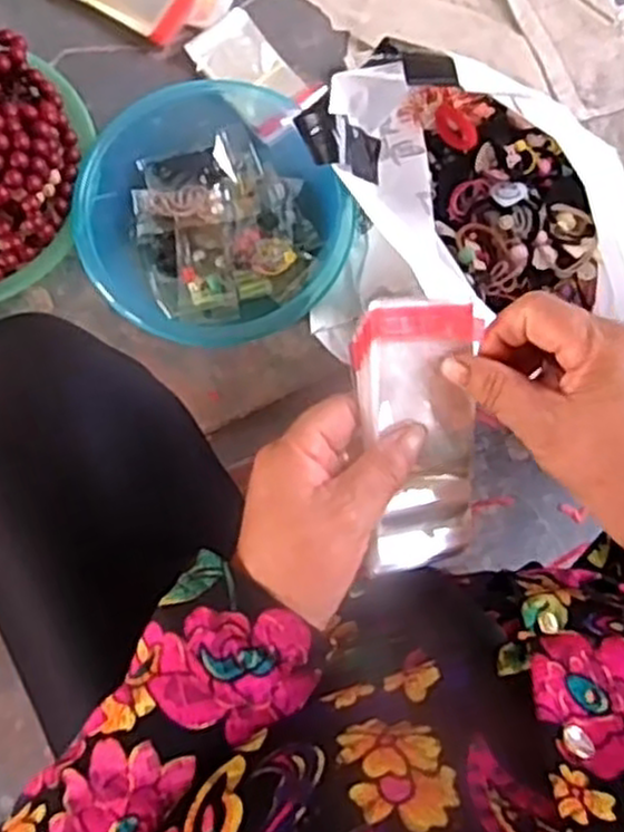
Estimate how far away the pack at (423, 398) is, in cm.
38.8
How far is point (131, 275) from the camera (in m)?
0.669
